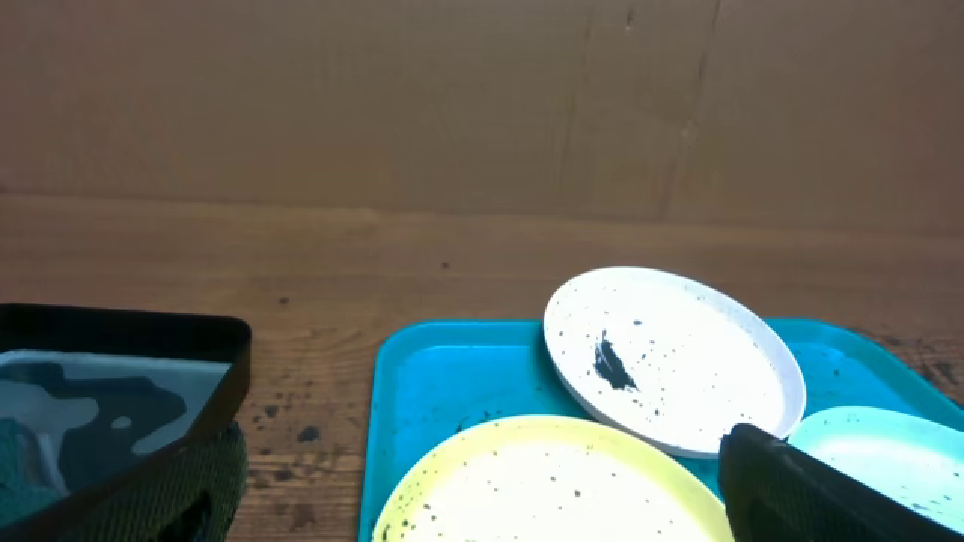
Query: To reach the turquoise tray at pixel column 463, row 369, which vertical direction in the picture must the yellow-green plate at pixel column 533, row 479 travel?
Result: Up.
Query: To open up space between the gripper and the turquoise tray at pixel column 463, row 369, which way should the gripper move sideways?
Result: Right.
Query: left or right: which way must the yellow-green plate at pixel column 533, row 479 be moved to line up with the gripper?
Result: Left.
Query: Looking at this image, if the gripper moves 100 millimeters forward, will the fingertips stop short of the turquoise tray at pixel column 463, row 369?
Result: Yes.
